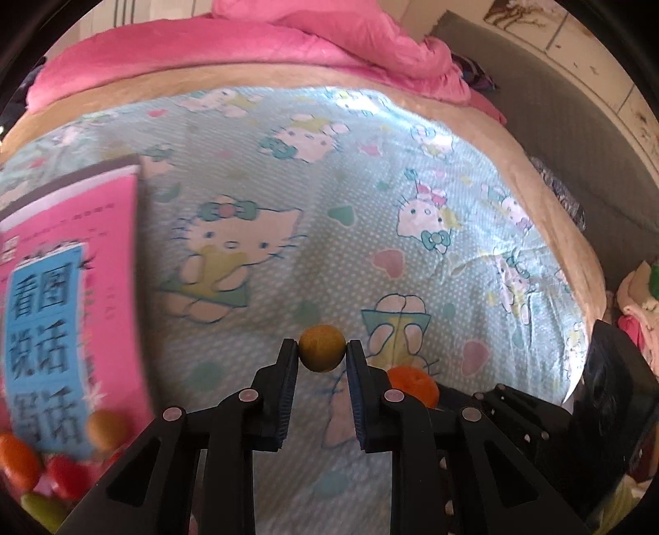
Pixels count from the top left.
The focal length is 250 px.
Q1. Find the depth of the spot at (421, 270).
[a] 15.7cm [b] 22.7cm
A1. b

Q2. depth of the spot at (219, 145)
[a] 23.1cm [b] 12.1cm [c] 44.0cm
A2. a

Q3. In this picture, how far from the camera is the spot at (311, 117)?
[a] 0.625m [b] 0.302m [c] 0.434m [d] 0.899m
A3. b

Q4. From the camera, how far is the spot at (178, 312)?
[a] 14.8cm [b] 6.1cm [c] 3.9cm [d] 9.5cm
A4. a

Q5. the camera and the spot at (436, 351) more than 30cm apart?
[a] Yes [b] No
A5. b

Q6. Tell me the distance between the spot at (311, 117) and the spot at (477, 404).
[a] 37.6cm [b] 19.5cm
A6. a

